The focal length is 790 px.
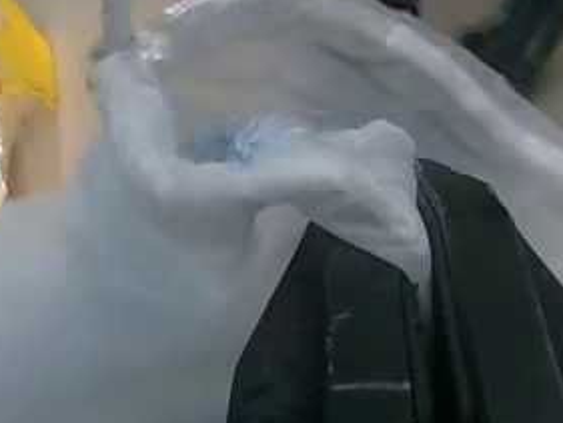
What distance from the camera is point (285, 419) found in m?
0.062

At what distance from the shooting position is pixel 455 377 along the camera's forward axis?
0.063 metres

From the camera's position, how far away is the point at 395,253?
0.071m

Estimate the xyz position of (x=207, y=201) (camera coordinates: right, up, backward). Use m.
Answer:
(-0.007, 0.001, -0.079)

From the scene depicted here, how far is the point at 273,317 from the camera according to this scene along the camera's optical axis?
0.227ft

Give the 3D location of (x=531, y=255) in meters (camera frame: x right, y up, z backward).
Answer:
(0.023, -0.004, -0.072)

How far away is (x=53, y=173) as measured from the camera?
329 mm

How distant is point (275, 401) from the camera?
0.063m

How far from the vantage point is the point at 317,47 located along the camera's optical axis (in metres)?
0.103

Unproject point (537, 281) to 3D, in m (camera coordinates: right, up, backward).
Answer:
(0.022, -0.006, -0.069)

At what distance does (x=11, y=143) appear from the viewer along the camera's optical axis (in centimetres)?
32.6

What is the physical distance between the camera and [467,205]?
2.95 inches

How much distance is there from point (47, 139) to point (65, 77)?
0.101ft
